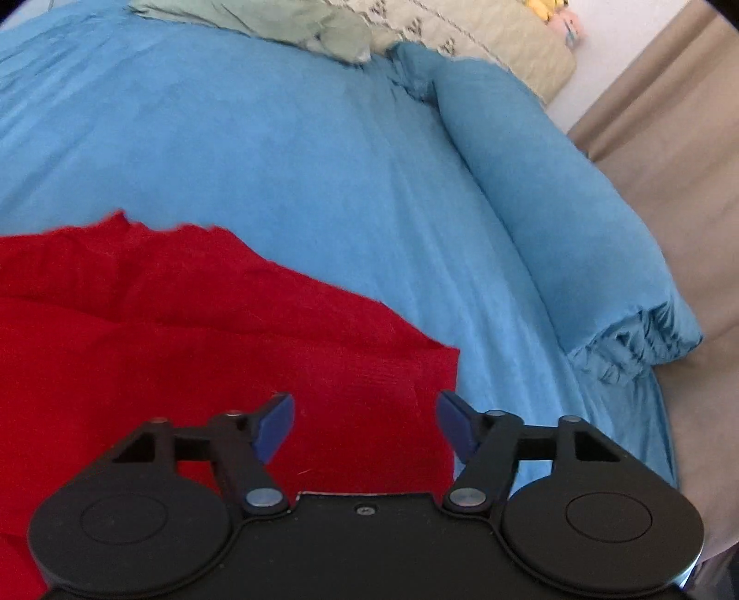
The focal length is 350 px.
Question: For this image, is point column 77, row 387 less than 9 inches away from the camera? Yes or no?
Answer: Yes.

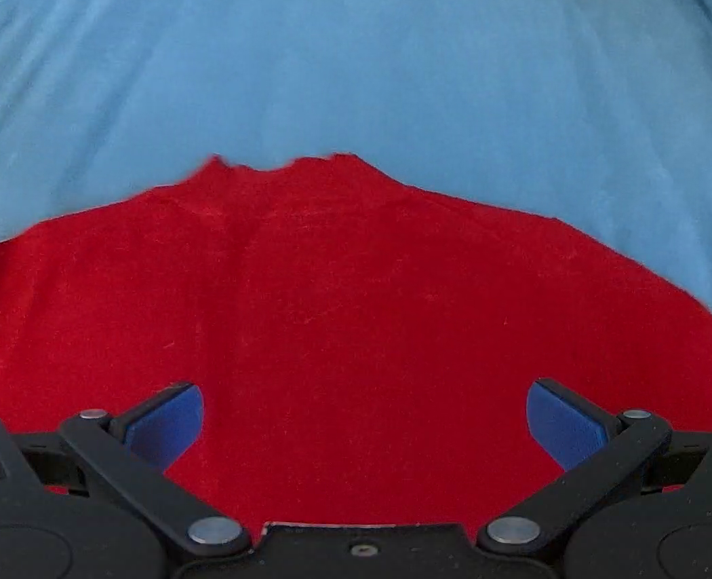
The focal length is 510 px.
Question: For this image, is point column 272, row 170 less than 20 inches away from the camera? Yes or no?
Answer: Yes.

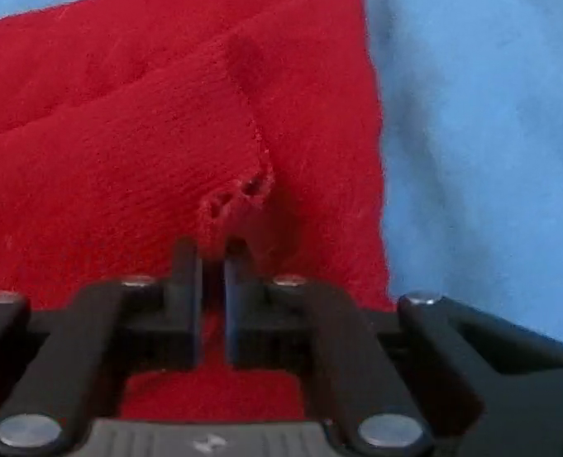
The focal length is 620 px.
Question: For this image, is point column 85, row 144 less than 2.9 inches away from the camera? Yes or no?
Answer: No.

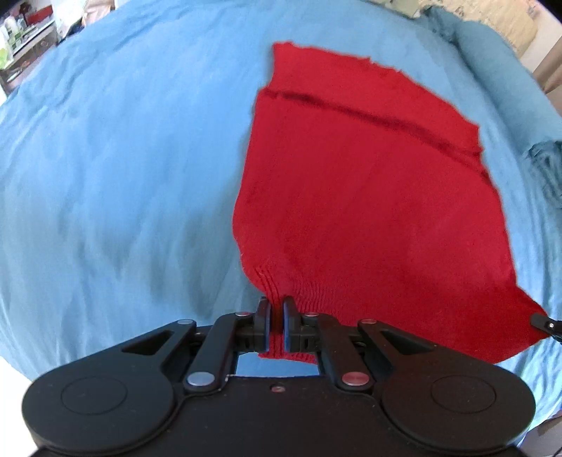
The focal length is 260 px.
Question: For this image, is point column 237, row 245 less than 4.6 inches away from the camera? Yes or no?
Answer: No.

